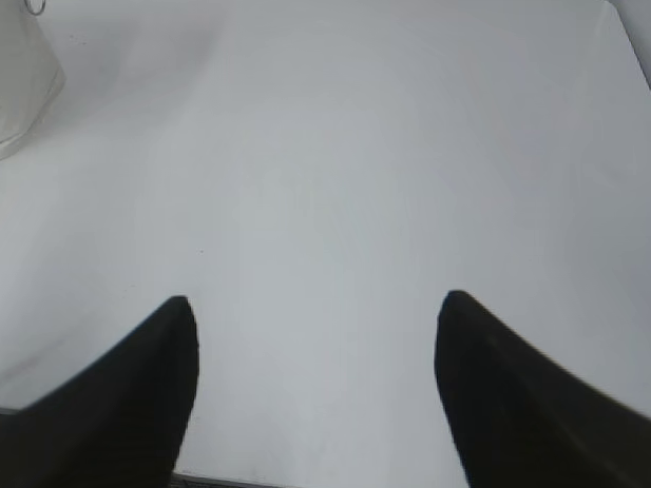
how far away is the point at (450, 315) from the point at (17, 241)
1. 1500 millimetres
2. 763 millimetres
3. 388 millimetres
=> 3
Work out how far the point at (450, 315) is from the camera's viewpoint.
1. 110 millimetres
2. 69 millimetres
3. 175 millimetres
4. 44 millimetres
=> 1
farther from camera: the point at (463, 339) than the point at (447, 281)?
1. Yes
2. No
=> 2
